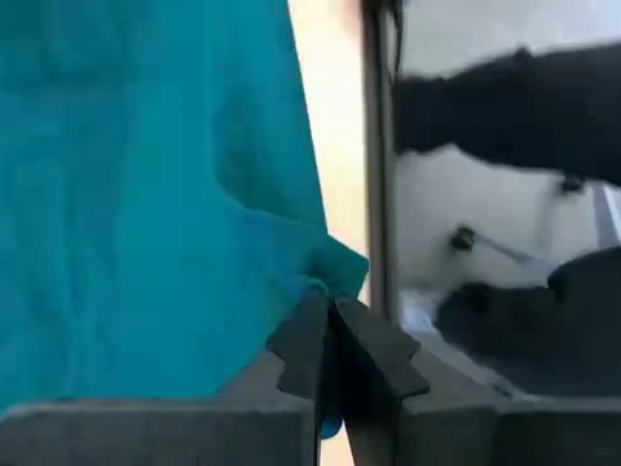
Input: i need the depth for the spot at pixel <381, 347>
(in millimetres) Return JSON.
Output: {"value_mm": 74}
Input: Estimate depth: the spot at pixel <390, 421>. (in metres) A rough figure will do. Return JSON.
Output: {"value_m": 0.06}
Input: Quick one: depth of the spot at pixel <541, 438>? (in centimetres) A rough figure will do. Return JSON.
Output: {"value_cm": 4}
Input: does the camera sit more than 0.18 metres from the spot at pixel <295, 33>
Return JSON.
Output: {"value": true}
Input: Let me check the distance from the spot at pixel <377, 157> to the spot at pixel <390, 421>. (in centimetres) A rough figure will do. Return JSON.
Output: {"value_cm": 24}
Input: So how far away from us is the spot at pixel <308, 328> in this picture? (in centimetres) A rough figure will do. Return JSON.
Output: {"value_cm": 8}
